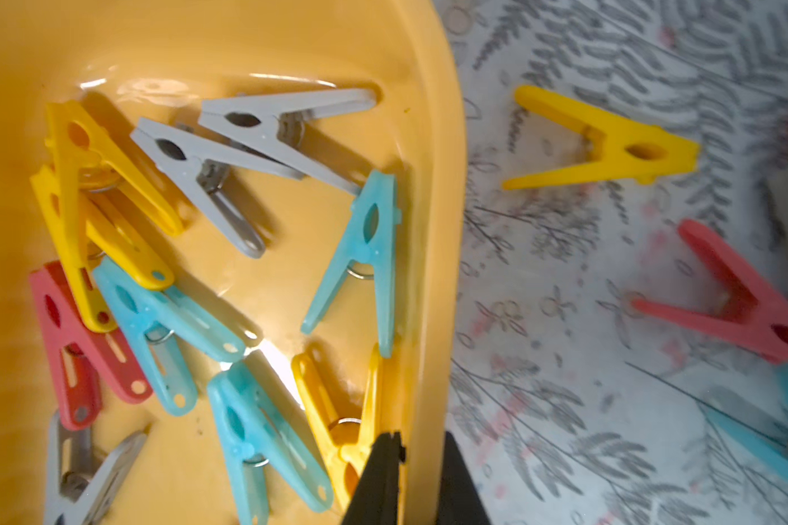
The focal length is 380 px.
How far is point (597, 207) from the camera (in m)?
0.125
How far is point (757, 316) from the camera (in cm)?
11.0
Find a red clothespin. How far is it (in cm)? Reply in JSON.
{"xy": [96, 355], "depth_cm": 12.9}
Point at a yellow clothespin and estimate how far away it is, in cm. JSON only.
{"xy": [637, 150], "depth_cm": 11.3}
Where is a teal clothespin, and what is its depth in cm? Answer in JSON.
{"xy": [256, 437], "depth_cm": 12.6}
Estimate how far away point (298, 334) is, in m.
0.132
